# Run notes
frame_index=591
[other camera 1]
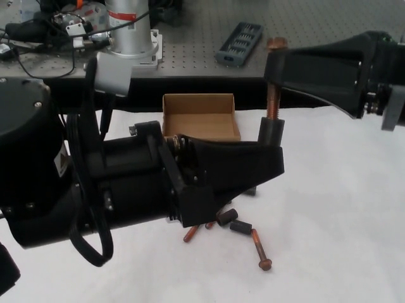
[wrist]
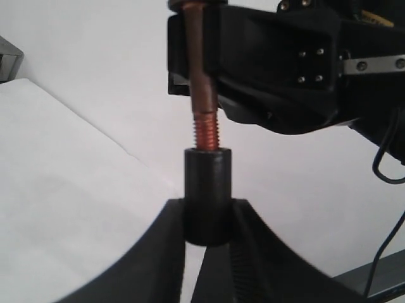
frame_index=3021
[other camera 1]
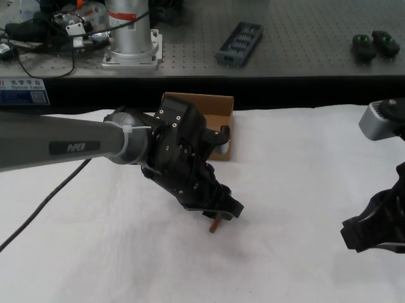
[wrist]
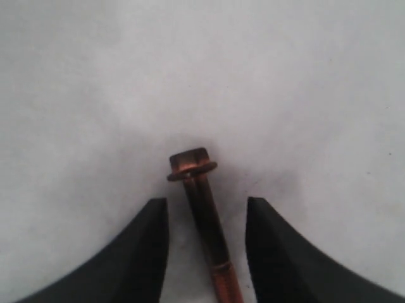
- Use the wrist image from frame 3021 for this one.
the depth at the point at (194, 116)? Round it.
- 13 cm.
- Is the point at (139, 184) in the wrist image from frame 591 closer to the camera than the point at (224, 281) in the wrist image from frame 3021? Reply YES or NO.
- NO.
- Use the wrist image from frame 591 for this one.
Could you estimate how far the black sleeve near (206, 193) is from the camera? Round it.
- 11 cm.
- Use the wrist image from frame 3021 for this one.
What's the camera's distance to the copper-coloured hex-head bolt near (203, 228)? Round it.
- 11 cm.
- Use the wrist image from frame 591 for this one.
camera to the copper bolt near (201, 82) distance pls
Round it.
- 12 cm.
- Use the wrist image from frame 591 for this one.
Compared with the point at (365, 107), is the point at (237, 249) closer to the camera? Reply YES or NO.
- YES.
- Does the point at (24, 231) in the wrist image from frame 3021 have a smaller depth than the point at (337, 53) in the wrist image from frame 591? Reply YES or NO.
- YES.
